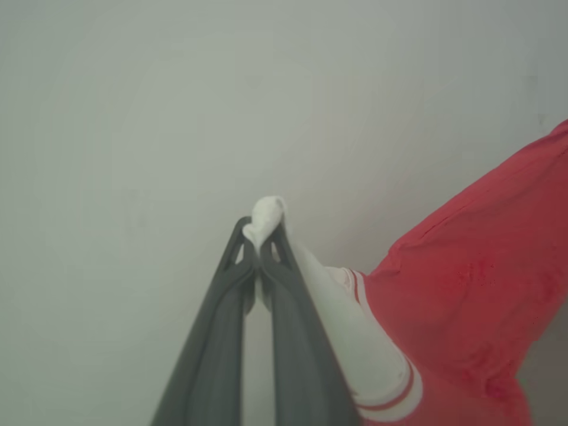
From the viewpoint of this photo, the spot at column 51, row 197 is 10.2 in away.
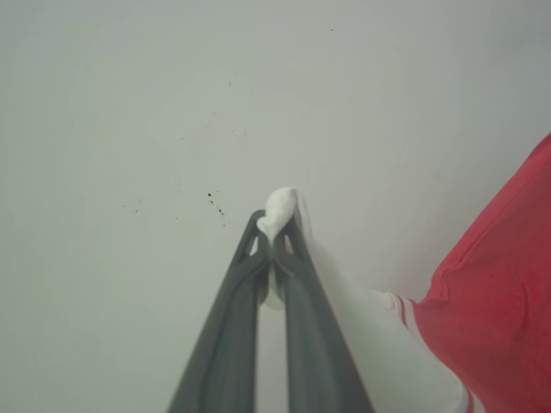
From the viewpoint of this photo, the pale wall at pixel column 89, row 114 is 15.0 in away.
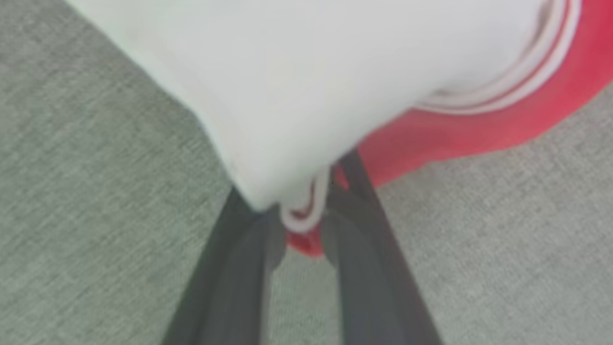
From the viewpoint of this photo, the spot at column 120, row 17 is 3.8 in away.
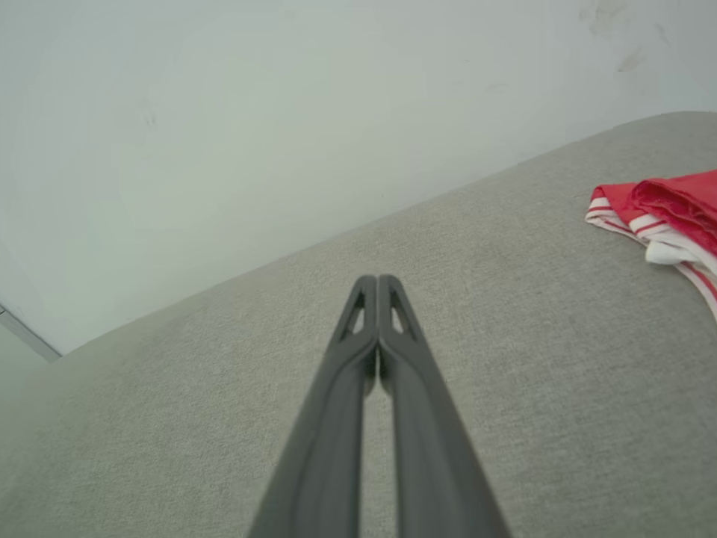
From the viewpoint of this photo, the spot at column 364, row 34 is 21.1 in away.
